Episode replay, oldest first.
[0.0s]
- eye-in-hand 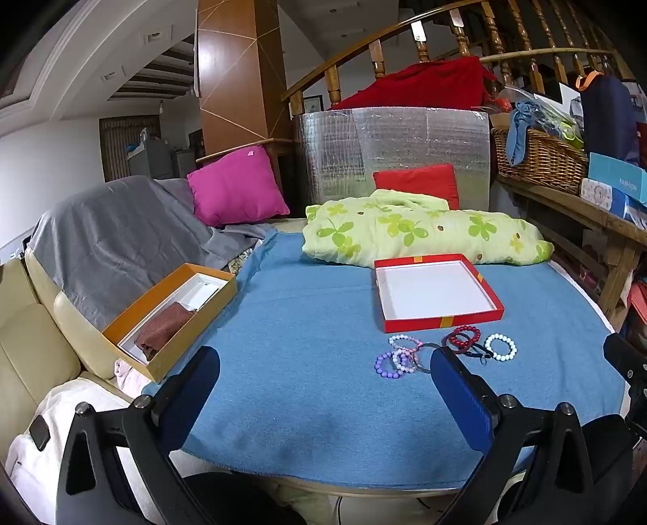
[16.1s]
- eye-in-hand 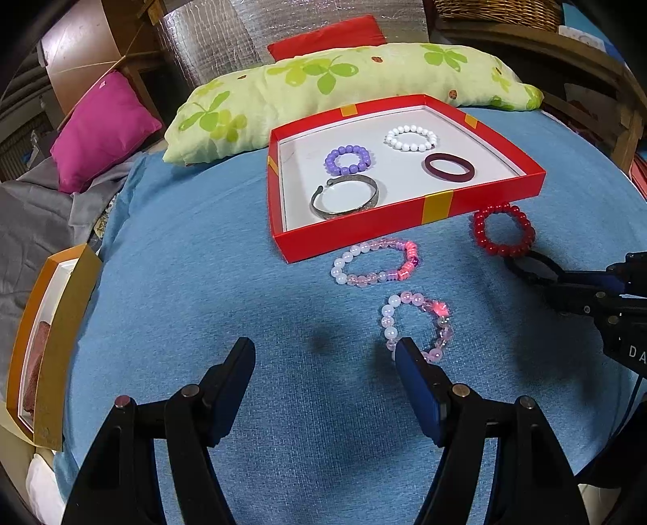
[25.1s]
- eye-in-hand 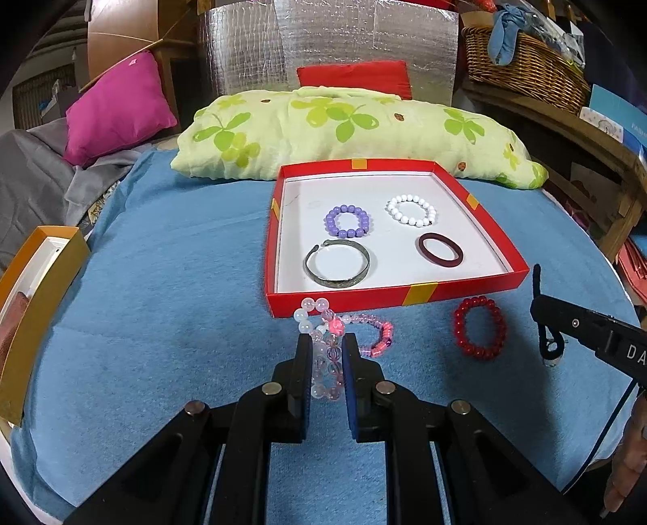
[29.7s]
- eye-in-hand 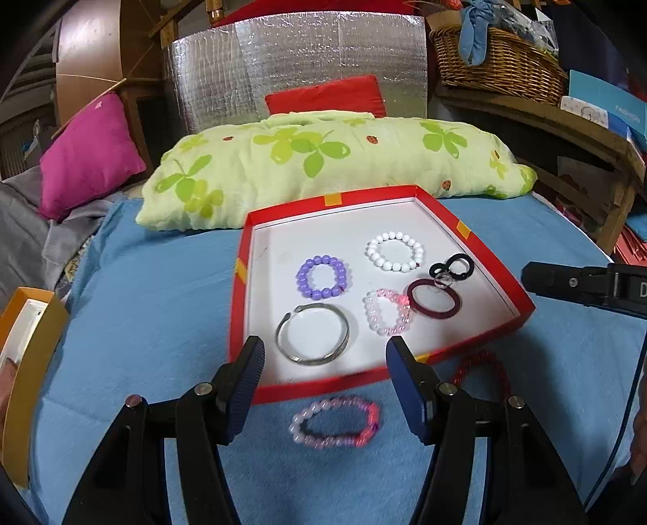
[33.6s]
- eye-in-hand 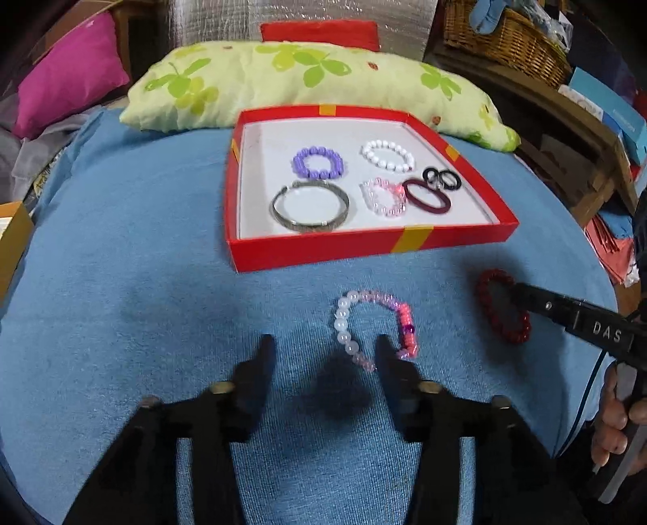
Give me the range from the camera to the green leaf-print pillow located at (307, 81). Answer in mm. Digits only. 283
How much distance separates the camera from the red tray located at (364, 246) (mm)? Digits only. 167
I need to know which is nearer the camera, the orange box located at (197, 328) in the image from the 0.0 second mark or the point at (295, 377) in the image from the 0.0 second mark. point at (295, 377) in the image from the 0.0 second mark
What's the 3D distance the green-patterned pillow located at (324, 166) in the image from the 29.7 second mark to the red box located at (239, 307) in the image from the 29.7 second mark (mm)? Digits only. 243
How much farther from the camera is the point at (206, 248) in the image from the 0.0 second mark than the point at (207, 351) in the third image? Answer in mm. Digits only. 619
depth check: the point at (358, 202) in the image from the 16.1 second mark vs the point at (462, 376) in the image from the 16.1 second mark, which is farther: point at (358, 202) in the image from the 16.1 second mark
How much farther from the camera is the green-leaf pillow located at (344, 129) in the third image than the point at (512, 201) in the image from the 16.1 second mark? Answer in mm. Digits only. 183
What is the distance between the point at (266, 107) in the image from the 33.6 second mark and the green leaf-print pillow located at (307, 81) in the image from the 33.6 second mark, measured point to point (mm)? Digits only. 75
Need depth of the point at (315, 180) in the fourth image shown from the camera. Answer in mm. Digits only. 352
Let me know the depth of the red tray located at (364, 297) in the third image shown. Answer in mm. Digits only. 195
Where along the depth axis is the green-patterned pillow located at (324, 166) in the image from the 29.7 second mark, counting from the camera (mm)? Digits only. 344
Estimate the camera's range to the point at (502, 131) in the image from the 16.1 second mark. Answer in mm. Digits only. 260
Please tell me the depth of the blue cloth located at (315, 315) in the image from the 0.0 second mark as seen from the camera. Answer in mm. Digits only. 540
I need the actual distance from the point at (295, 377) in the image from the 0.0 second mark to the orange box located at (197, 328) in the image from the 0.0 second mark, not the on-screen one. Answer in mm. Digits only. 272
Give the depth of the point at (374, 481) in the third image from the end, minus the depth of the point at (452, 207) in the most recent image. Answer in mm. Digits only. -107
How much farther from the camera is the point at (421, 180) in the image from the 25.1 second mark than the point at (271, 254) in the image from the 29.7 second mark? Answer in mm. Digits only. 68
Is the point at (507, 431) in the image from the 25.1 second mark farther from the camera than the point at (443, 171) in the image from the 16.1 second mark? no
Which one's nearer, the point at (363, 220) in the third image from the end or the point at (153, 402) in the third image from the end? point at (153, 402) in the third image from the end
